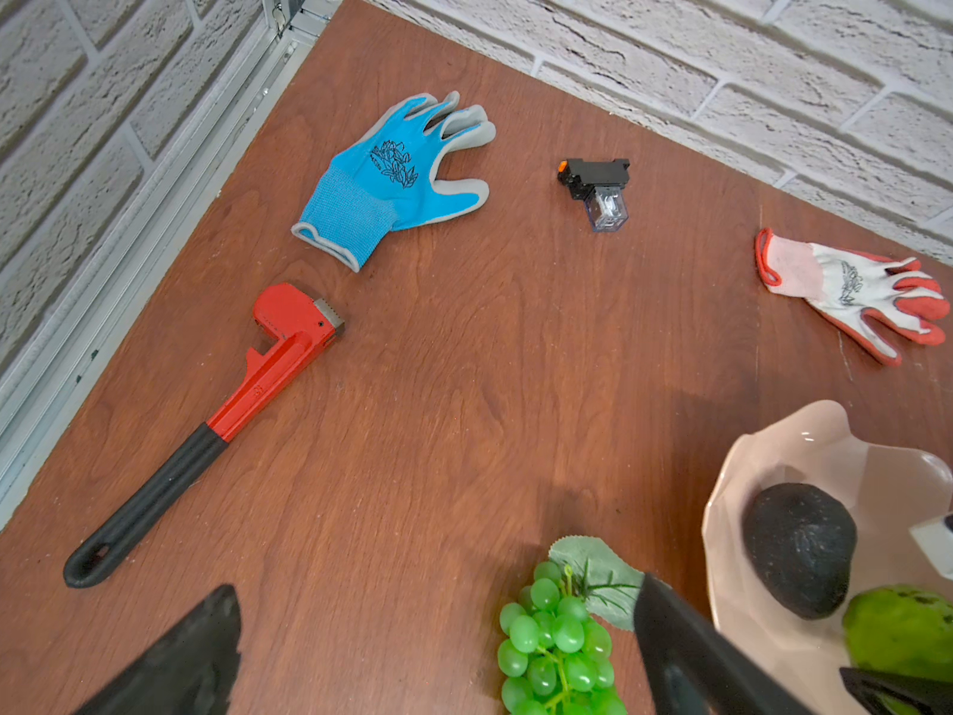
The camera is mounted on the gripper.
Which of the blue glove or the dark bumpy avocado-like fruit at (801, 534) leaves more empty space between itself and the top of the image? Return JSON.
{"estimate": "the dark bumpy avocado-like fruit"}
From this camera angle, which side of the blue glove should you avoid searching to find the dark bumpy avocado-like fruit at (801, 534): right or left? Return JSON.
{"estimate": "left"}
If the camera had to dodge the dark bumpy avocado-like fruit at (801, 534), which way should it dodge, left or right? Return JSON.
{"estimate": "left"}
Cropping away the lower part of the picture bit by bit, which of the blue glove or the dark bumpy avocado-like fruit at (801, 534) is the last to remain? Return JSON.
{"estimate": "the blue glove"}
